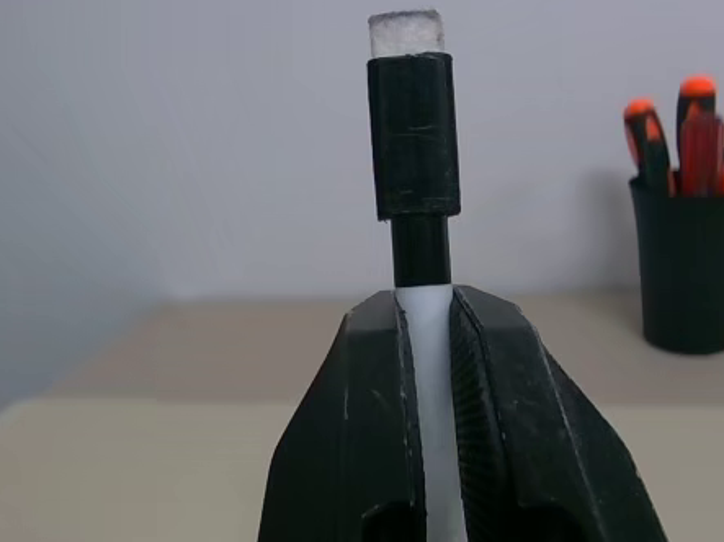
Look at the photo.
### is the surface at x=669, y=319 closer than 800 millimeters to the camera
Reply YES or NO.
YES

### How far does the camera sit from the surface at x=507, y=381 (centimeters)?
Approximately 7.0 centimeters.

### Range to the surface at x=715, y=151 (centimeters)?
It's about 39.6 centimeters away.

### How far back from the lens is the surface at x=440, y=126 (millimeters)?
The surface at x=440, y=126 sits about 96 millimeters away.

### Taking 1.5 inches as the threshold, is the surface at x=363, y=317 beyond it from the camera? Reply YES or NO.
YES

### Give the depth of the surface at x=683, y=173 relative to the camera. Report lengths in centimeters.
Maybe 41.1 centimeters.

